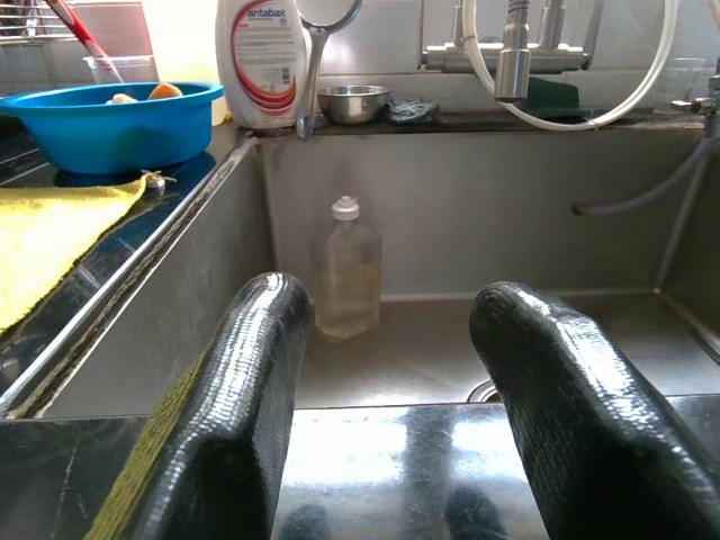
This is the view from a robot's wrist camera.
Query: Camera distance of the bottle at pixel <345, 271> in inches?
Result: It's 20.0 in away.
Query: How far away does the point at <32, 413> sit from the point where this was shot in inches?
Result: 5.5 in, roughly.
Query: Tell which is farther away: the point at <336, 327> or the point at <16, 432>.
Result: The point at <336, 327> is the more distant one.
